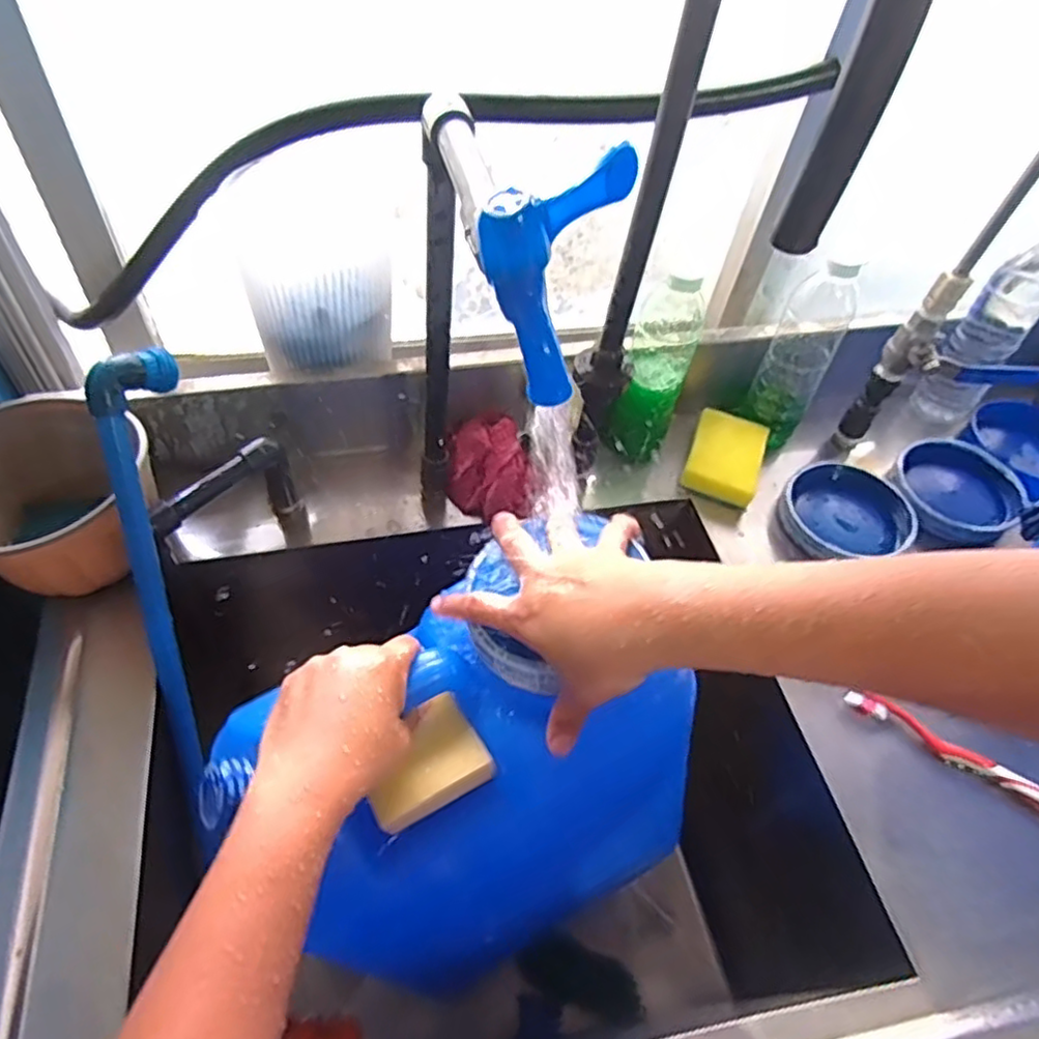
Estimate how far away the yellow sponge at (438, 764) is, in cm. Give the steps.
Opposite edges: (368, 801), (479, 737)
True span: about 7.9 cm
Apparent span = sqrt((479 - 368)^2 + (801 - 737)^2) = 128 px
Focal length: about 680 px
Depth = focal length * true span / apparent span = 680 * 7.9 / 128 = 42.0 cm
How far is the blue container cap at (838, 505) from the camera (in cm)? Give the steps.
Opposite edges: (775, 514), (915, 514)
True span: about 14.0 cm
Apparent span = 915 - 775 = 140 px
Depth = focal length * true span / apparent span = 680 * 14.0 / 140 = 68.0 cm
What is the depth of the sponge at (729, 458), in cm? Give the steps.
Opposite edges: (739, 417), (712, 500)
True span: about 9.1 cm
Apparent span = sqrt((739 - 712)^2 + (500 - 417)^2) = 87 px
Depth = focal length * true span / apparent span = 680 * 9.1 / 87 = 71.1 cm
